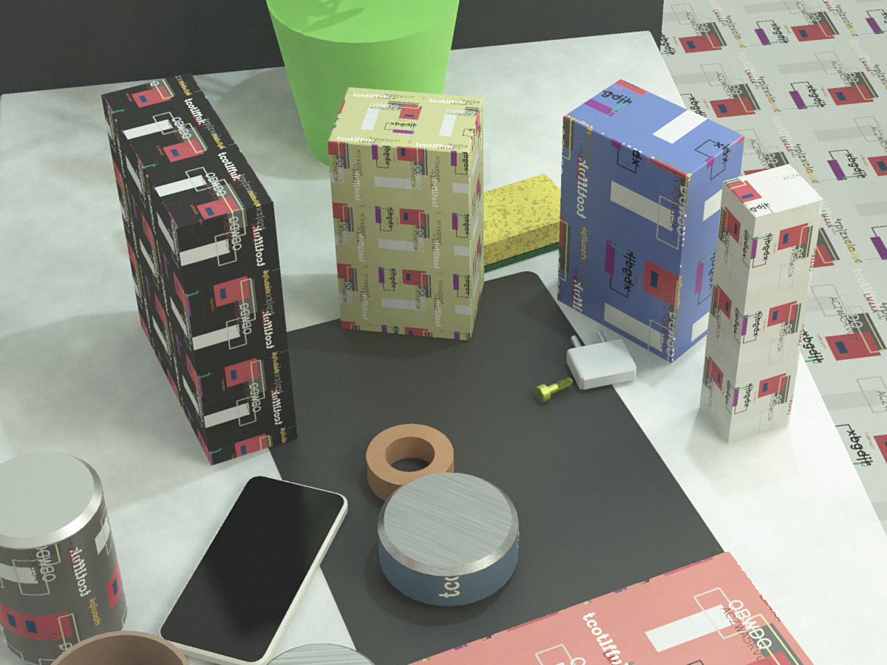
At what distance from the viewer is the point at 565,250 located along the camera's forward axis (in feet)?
4.03

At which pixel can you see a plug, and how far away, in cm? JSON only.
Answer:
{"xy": [600, 363], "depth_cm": 119.0}

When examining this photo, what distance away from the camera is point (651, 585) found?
3.426ft

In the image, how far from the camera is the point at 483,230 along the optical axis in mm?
1244

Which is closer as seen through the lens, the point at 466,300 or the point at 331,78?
the point at 466,300

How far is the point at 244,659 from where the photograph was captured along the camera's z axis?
3.317 feet

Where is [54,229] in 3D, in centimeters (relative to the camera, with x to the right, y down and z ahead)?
(-29.7, -7.9, 133.9)

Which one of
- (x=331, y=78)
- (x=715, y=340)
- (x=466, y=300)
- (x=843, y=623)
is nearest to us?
(x=843, y=623)

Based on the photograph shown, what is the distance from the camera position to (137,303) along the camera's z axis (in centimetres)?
123.3

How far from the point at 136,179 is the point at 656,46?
0.59m

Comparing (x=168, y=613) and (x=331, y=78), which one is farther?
(x=331, y=78)

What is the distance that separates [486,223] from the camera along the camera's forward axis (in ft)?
4.22

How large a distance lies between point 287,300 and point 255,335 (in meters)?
0.18

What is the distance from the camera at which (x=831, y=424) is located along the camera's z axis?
116.2cm

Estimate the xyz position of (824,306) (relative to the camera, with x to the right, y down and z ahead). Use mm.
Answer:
(525, -36, 2417)

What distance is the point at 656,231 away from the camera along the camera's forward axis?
3.780 feet

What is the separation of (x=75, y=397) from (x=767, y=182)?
1.594ft

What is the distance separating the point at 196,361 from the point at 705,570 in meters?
0.33
